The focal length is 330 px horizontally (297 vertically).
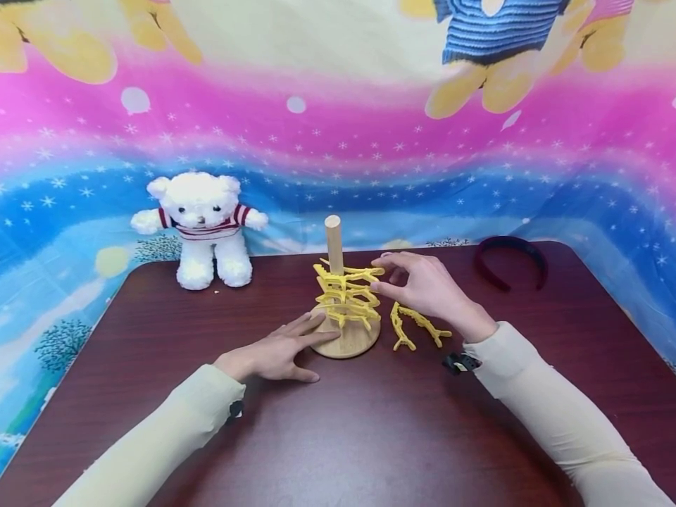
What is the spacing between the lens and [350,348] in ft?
1.849

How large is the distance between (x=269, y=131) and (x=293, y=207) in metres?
0.198

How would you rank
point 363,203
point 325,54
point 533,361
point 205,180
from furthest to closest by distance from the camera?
1. point 363,203
2. point 205,180
3. point 325,54
4. point 533,361

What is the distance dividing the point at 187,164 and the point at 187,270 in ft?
0.737

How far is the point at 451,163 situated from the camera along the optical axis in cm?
60.2

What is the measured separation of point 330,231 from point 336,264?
6.6cm

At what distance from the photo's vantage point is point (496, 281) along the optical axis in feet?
2.205

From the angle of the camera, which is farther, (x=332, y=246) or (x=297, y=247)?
(x=297, y=247)

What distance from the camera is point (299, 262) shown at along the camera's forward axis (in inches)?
30.09

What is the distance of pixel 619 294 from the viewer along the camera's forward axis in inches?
24.40

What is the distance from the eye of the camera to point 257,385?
54.8 centimetres

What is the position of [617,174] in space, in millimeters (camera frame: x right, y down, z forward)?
(537, -171, 596)

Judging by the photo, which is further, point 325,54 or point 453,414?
point 453,414

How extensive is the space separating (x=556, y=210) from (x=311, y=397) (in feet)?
2.140

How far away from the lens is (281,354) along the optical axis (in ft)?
1.622

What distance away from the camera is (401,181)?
63.4 centimetres

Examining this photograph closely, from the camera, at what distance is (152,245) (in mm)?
743

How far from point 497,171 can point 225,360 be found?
24.23 inches

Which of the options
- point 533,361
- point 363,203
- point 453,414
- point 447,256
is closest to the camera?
point 533,361

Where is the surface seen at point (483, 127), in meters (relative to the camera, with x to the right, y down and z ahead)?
(0.244, -0.236, 0.538)

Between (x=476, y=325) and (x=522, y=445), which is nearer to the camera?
(x=476, y=325)

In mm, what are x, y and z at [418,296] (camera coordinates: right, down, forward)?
(103, 61, 414)

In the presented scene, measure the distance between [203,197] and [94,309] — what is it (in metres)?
0.343
